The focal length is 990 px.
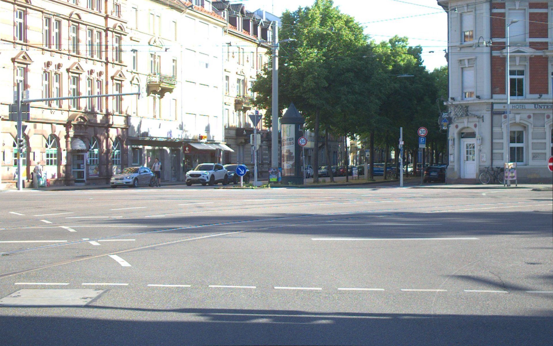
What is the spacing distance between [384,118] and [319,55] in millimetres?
14979

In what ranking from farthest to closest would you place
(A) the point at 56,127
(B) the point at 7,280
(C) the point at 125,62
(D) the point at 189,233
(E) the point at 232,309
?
(C) the point at 125,62
(A) the point at 56,127
(D) the point at 189,233
(B) the point at 7,280
(E) the point at 232,309

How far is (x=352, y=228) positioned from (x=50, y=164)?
44769mm

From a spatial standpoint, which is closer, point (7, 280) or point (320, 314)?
point (320, 314)

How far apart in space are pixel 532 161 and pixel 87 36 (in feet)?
105

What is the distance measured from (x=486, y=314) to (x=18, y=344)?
14.5 feet

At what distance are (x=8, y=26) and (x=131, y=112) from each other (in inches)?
699

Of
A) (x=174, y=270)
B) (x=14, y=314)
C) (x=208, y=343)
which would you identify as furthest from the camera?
(x=174, y=270)

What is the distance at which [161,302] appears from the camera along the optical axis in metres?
9.76

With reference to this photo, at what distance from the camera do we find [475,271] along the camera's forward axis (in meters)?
12.8

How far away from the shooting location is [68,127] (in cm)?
6674

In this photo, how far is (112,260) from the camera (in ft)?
43.9

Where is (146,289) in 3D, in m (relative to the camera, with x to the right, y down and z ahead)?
(-1.38, 1.29, 10.65)

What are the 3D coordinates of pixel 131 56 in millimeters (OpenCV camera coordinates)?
(-11013, -8630, 75814)

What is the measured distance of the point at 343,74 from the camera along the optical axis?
225ft

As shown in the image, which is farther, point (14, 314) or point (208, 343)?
point (14, 314)

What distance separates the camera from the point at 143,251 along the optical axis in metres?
14.8

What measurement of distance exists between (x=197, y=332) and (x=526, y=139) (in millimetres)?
52100

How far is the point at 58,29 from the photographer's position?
65.8 m

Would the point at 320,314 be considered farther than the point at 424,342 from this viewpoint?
Yes

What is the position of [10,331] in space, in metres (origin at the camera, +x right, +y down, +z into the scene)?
(-2.18, 1.32, 8.13)

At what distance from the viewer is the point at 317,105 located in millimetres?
70619

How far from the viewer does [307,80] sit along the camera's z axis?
66923 millimetres
